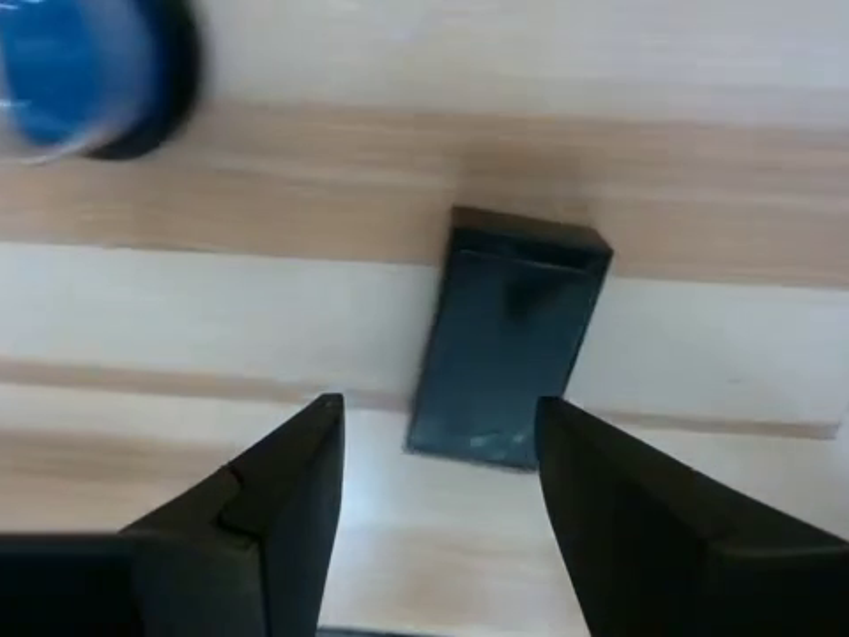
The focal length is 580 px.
Q1. For the gripper to line up with the black-topped hourglass seen at [85, 68], what vertical move in the end effector's frame is needed in mm?
A1. 62mm up

Q2. Can you see if the black-topped hourglass seen at [85, 68] is left of the fingertips?
A2. yes

Q3. In the direction the gripper is pointing, how far off is the black-topped hourglass seen at [85, 68] in mm?
A3. 12mm

